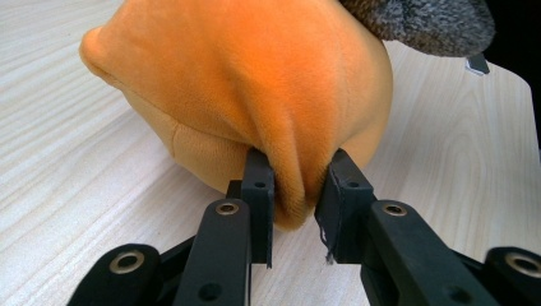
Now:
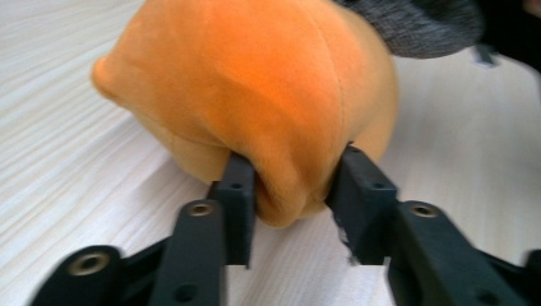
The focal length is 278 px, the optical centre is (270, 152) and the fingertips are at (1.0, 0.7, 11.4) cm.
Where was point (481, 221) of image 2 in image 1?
[460, 226]
